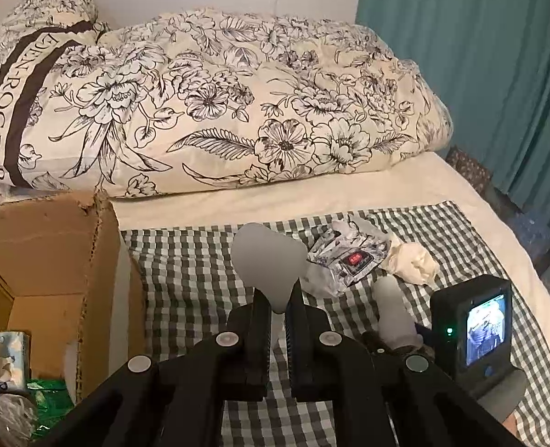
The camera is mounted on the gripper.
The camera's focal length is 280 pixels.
Tell me which of the point at 489,260 and the cardboard box seen at 33,265 sits nearer to the lens. -> The cardboard box seen at 33,265
How far into the scene is the point at 472,52, counting from the camera? Report lengths in m. A rough figure will do. -> About 1.07m
Farther one, the point at 405,133 or the point at 312,410? -> The point at 405,133
Which is further off, the point at 451,257 or the point at 288,55? -> The point at 288,55
camera to the point at 101,217 distance pls
Report lengths in m. A rough figure will do. -> About 0.19m
How far apart, point to point, are the point at 405,133 and the cardboard box seen at 33,265? Report lengths in m. A rough figure will do. -> About 0.68m
